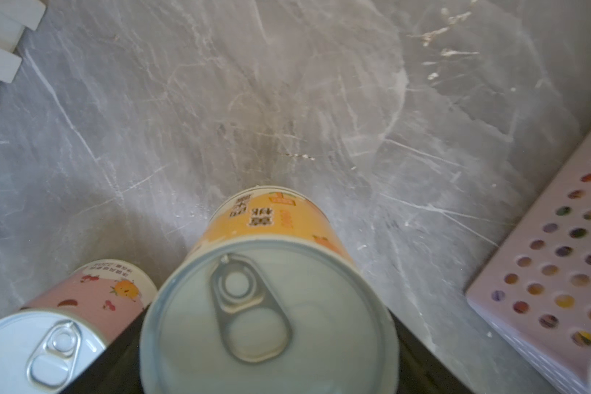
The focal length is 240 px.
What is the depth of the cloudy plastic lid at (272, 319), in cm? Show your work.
Real size ≈ 7.1 cm
Endpoints: (145, 319), (391, 319)
Size in pixels = 391 − 145 = 246 px
Depth = focal length × real size ÷ size in pixels = 240 × 7.1 ÷ 246 = 6.9 cm
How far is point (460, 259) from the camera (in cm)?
19.5
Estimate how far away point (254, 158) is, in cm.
18.0
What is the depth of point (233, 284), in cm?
7.0
